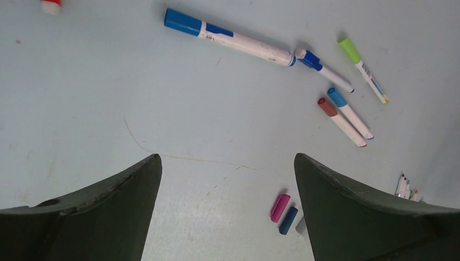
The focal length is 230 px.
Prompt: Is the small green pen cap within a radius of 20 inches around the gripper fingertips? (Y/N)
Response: Y

